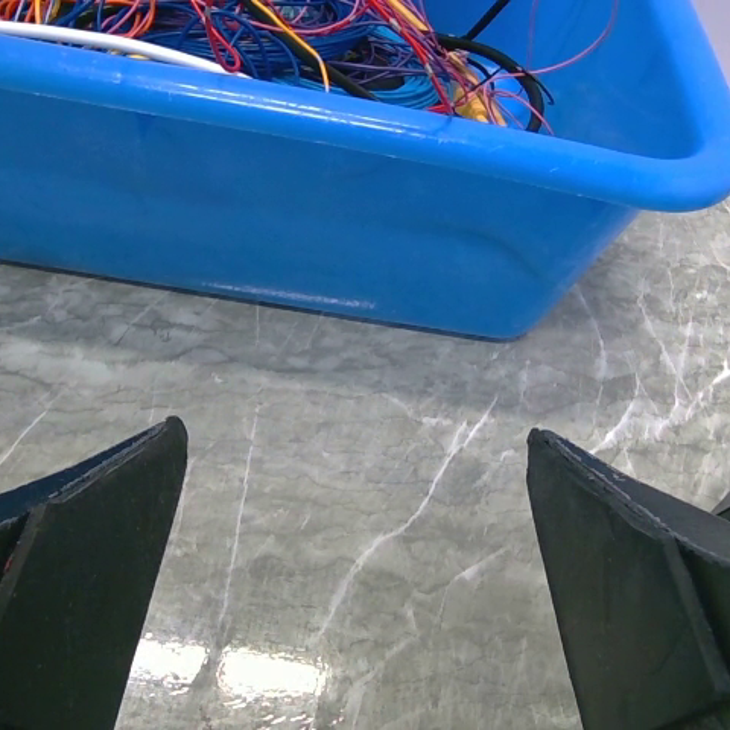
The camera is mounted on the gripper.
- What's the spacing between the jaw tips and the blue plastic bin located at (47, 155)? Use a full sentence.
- The blue plastic bin located at (47, 155) lies roughly 15.7 centimeters from the fingertips.
